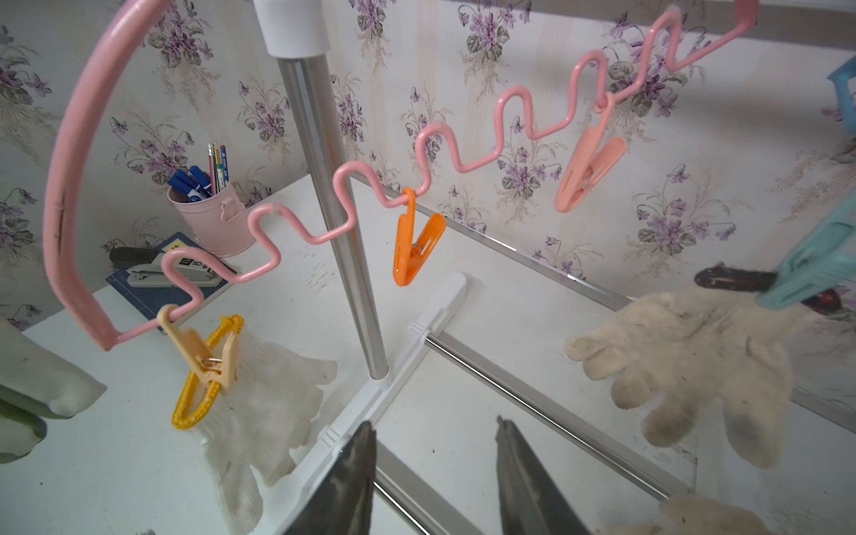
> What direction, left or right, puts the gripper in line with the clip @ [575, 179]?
Right
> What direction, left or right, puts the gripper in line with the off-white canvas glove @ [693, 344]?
Right
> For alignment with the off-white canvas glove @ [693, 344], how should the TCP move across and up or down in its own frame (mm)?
Right by 215 millimeters; down by 76 millimeters
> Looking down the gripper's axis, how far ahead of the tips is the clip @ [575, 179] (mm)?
153 millimeters
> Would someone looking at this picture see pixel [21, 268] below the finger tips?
No
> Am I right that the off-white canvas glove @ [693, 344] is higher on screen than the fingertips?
Yes
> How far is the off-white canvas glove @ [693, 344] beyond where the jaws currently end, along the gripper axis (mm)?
133 millimeters
